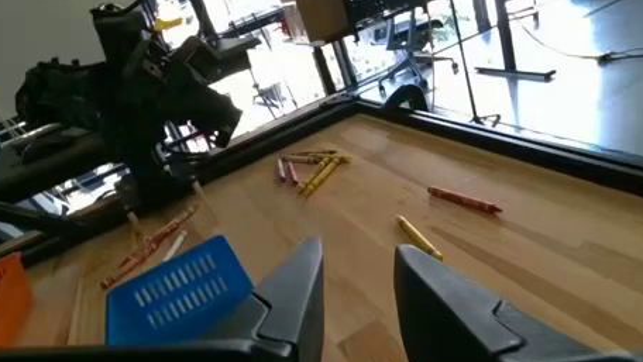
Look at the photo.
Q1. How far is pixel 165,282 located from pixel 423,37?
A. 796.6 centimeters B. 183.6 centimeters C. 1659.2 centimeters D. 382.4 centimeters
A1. D

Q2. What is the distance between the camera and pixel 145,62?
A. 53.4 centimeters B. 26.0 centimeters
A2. A

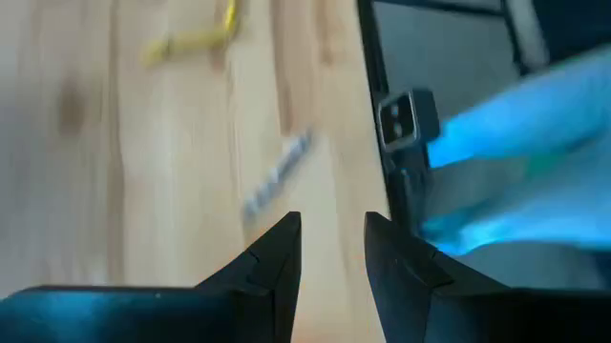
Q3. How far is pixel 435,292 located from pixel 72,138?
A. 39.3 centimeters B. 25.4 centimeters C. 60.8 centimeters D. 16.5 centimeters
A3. B

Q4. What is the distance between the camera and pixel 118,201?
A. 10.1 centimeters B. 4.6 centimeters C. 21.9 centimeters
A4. C

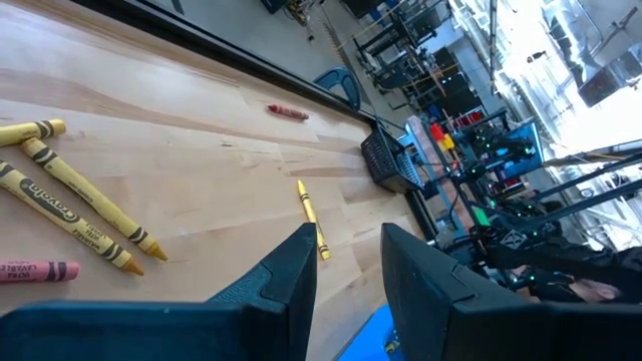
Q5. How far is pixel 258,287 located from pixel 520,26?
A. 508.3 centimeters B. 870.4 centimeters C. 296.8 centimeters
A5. A

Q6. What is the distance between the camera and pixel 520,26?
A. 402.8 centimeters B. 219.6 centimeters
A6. A

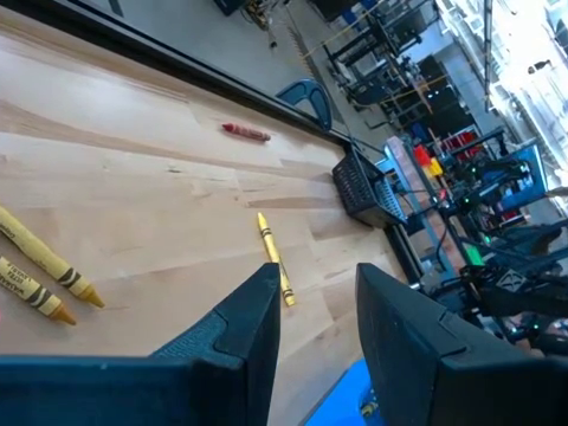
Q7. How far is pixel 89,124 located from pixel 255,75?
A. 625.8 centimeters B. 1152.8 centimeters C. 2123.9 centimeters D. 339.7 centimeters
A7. D

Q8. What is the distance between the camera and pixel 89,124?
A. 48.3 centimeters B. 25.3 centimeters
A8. B

